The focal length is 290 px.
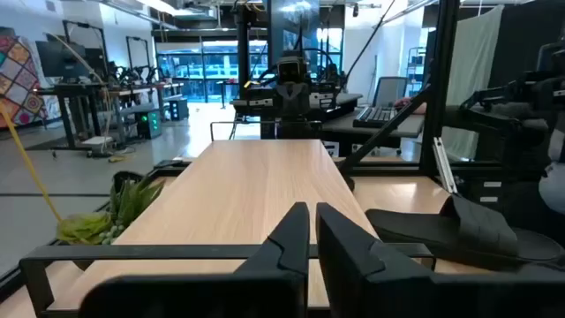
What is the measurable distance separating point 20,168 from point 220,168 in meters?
4.137

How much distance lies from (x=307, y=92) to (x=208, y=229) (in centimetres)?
39.6

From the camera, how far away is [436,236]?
43.4 centimetres

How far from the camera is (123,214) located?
1.273 ft

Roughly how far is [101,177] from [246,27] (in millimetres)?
2573

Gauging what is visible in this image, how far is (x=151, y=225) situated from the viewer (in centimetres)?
23.7

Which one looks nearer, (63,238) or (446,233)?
(63,238)

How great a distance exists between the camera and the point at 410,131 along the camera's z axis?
0.946m

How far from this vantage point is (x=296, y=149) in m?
0.446

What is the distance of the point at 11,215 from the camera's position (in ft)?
7.329

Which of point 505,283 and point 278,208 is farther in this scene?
point 278,208

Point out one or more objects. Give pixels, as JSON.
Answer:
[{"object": "top board", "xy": [313, 222]}]

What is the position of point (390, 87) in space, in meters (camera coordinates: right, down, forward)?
(1.391, -0.987, 3.747)

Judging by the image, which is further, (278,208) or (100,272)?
(278,208)

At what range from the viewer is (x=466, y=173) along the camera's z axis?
0.755 m

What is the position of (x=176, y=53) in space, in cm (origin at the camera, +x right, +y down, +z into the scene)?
(-177.0, -176.6, 462.5)

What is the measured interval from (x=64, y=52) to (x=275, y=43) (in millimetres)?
3785

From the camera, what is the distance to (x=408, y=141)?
3.364 feet
